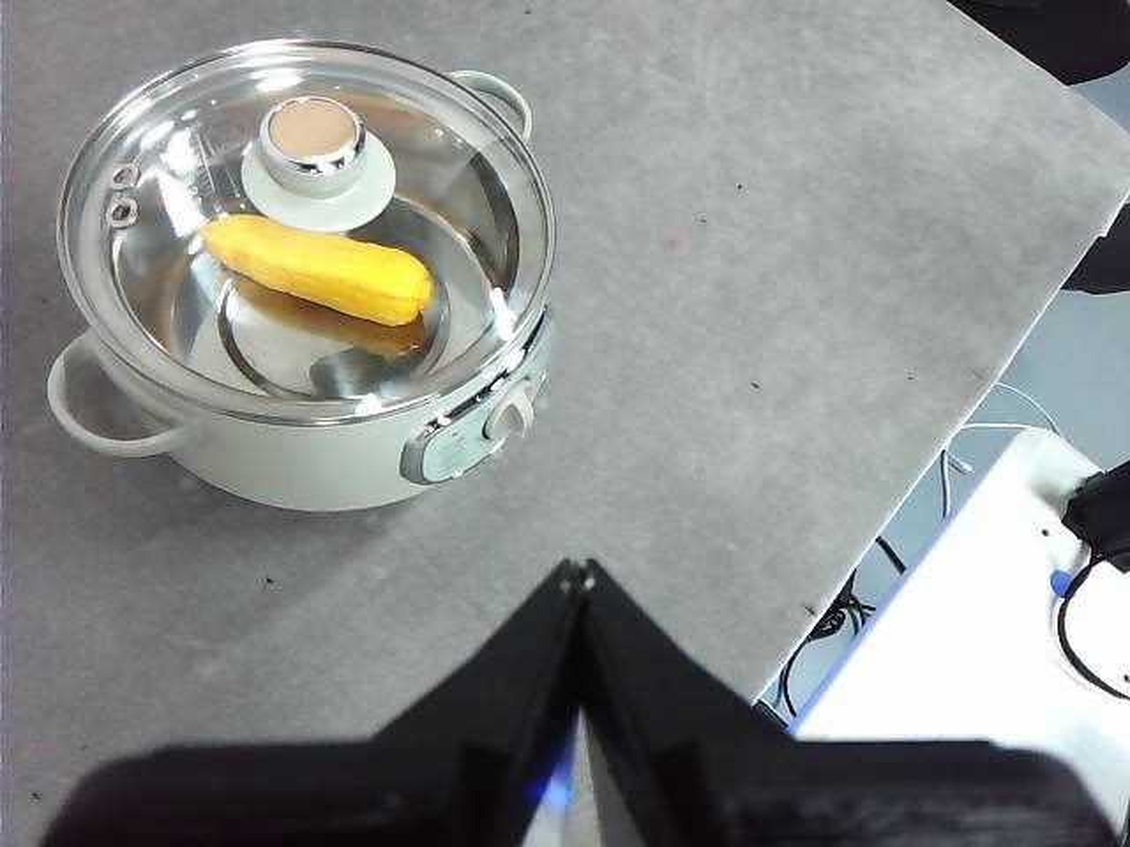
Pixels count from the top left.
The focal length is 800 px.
the lid near <221, 136> - width	24 cm
the corn near <378, 283> range from camera	46 cm
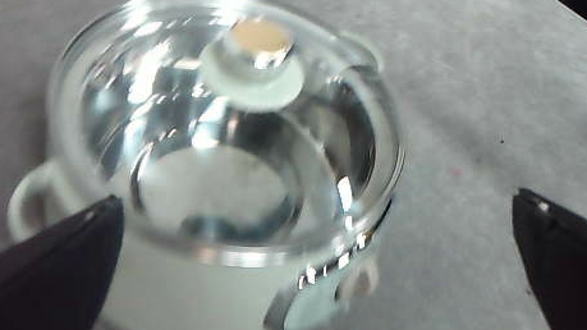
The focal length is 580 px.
the lid range from camera	52 cm
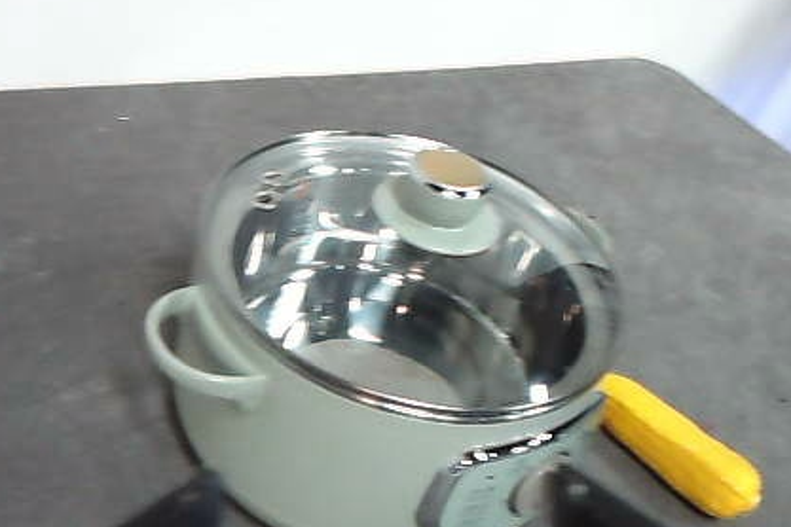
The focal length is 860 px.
the lid range from camera	57 cm
